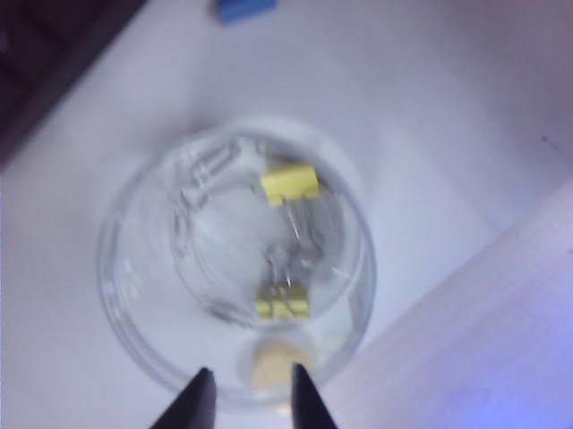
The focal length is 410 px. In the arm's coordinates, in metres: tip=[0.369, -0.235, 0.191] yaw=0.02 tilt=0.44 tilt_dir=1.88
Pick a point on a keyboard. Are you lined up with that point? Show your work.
Keyboard: pixel (50, 37)
Spot straight below the gripper: (304, 272)
Offset right in the picture: about -0.108 m
Offset up in the picture: about 0.104 m
Picture right, in the arm's axes = (cos(yaw), sin(yaw)) = (cos(0.02), sin(0.02)) = (1.000, 0.020)
Picture up, in the arm's axes = (-sin(yaw), cos(yaw)) = (-0.020, 1.000)
Move = offset right * picture right + offset up * picture up = -0.108 * (1.000, 0.020) + 0.104 * (-0.020, 1.000) = (-0.110, 0.102) m
New position = tip + move = (0.369, -0.235) + (-0.110, 0.102) = (0.259, -0.133) m
Length of the move = sqrt((-0.110)^2 + 0.102^2) = 0.150 m
Lined up (within 0.02 m)? 0.150 >= 0.02, so no
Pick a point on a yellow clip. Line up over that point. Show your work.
Yellow clip: pixel (293, 180)
Spot straight below the gripper: (304, 272)
Offset right in the picture: about -0.005 m
Offset up in the picture: about 0.046 m
Picture right, in the arm's axes = (cos(yaw), sin(yaw)) = (cos(0.02), sin(0.02)) = (1.000, 0.020)
Picture up, in the arm's axes = (-sin(yaw), cos(yaw)) = (-0.020, 1.000)
Move = offset right * picture right + offset up * picture up = -0.005 * (1.000, 0.020) + 0.046 * (-0.020, 1.000) = (-0.006, 0.046) m
New position = tip + move = (0.369, -0.235) + (-0.006, 0.046) = (0.363, -0.189) m
Length of the move = sqrt((-0.006)^2 + 0.046^2) = 0.046 m
Already lined up (within 0.02 m)? 0.046 >= 0.02, so no
